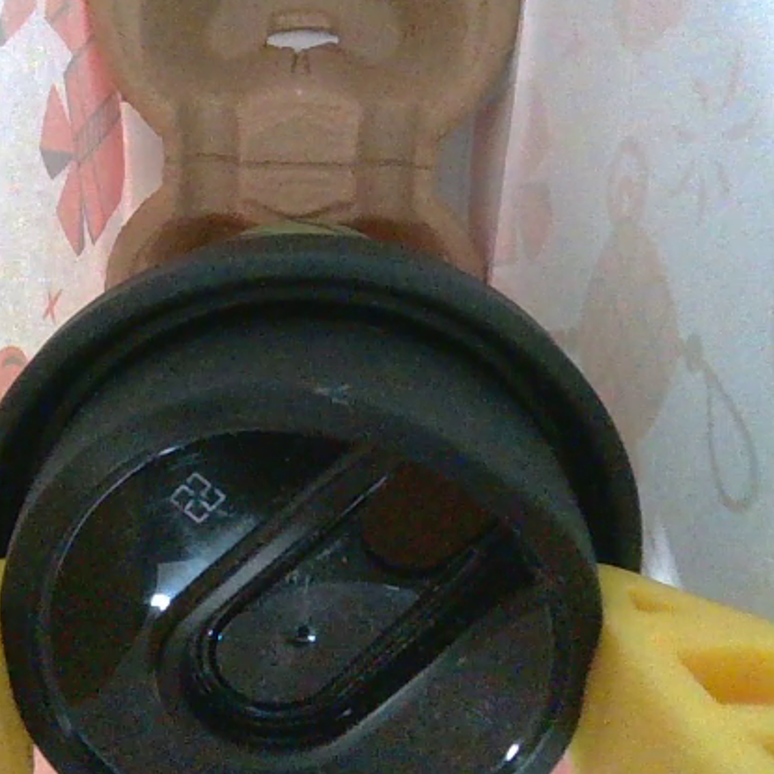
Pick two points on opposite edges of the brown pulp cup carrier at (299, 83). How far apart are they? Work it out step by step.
Actual span ≈ 9.4 cm
Endpoints: (120, 83), (487, 83)
Span in the image = 487 - 120 = 367 px
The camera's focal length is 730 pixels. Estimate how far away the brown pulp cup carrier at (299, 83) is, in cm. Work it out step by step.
Distance from the camera = focal length * actual span / span in the image = 730 * 9.4 / 367 = 18.7 cm
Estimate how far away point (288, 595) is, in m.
0.081
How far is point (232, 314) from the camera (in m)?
0.083
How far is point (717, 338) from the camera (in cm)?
9.5
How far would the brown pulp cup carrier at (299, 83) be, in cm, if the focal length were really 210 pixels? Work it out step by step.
Distance from the camera = focal length * actual span / span in the image = 210 * 9.4 / 367 = 5.4 cm
